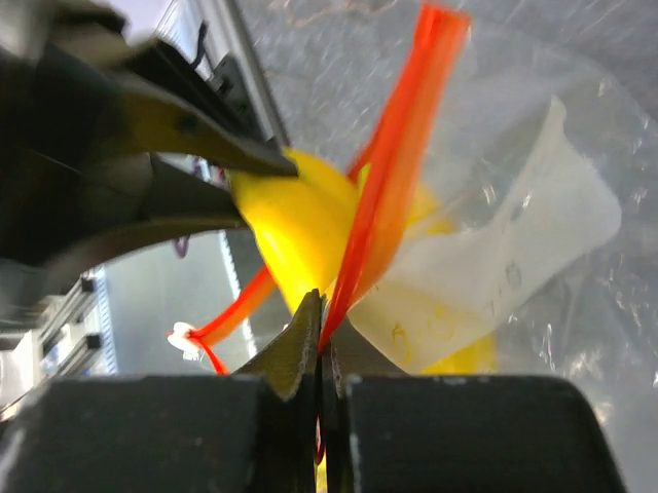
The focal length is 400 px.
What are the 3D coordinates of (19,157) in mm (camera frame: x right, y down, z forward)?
(-70, -20, 90)

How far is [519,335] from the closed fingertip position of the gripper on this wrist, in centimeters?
17.1

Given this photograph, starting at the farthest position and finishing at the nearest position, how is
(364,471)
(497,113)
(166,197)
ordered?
(497,113) > (166,197) > (364,471)

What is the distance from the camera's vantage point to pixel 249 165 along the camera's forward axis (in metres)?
0.161

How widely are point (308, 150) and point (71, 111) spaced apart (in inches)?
12.82

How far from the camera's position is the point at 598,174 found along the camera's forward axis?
23.8cm

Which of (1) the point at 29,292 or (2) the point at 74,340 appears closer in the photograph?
(1) the point at 29,292

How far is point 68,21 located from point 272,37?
0.391 metres

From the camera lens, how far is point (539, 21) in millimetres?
269

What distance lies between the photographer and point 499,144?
276 mm

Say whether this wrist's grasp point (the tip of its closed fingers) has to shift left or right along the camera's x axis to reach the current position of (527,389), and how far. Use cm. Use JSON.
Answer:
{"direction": "right", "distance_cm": 1.9}

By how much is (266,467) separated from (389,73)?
1.171 feet

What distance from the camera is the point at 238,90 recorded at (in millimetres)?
476

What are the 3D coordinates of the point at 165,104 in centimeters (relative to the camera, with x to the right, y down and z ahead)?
(-4.4, -3.9, 10.9)

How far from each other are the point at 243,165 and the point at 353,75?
0.845 ft

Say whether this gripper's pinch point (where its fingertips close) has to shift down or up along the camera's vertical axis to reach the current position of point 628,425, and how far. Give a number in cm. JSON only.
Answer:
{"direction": "down", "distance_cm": 7.8}

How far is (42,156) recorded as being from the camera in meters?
0.096

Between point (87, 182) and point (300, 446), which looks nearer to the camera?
point (300, 446)

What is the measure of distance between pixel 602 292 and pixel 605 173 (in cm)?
7.1

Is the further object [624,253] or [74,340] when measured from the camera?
[74,340]

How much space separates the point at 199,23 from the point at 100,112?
571 millimetres

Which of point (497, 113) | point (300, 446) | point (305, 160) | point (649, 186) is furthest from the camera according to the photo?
point (497, 113)

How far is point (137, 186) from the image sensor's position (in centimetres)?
15.0

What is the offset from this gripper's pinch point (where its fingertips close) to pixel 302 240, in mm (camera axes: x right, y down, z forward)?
(-8, -23, 12)

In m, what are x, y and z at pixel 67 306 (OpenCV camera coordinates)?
(-0.502, 0.114, 0.770)

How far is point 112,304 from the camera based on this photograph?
687 mm

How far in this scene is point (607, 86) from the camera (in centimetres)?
24.0
